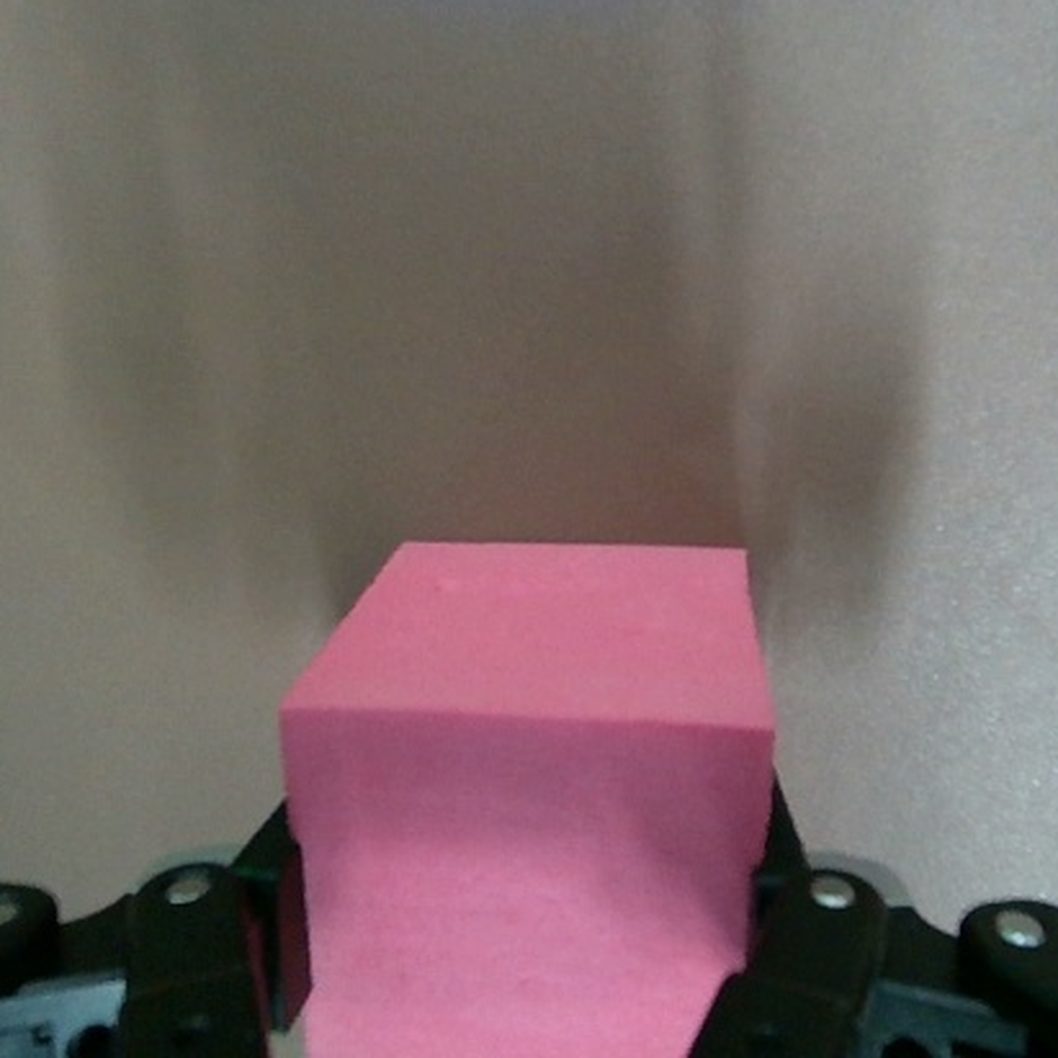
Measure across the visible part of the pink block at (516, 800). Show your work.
True span: about 5.8 cm
Edge pixels: (289, 800), (768, 800)
Span in the image = 768 - 289 = 479 px
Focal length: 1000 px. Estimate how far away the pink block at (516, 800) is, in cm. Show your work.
Distance from the camera = focal length * true span / span in the image = 1000 * 5.8 / 479 = 12.1 cm
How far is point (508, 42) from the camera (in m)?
0.153
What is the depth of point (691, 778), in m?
0.118
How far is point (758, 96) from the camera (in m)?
0.147
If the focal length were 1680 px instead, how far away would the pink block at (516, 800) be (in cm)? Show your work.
Distance from the camera = focal length * true span / span in the image = 1680 * 5.8 / 479 = 20.3 cm
